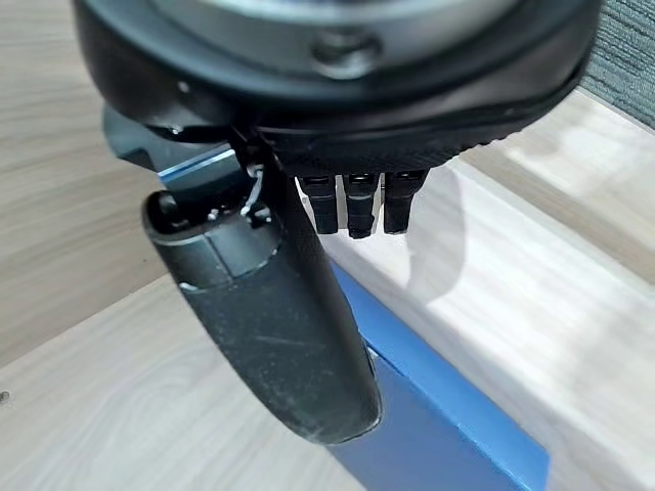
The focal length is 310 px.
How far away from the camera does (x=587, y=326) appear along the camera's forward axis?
15.2 centimetres

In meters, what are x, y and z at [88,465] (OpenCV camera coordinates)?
(-0.236, 0.208, 0.305)

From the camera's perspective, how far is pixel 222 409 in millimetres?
342

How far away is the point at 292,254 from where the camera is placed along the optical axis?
6.1 centimetres

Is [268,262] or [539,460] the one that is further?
[539,460]

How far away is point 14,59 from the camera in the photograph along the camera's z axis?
186 millimetres

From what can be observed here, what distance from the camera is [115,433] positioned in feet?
1.06

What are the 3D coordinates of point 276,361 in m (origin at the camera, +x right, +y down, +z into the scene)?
(-0.011, 0.024, 0.070)

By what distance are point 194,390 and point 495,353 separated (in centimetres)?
31.2

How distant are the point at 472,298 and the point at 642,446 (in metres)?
0.12

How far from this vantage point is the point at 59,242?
0.950ft

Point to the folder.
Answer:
(441, 410)

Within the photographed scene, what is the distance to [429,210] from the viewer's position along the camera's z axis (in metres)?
0.17

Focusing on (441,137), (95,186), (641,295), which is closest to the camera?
(441,137)

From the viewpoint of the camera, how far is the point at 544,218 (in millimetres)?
144

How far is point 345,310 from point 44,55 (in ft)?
0.86

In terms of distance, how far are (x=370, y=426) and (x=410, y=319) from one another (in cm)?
13.6

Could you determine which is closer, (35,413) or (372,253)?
(372,253)
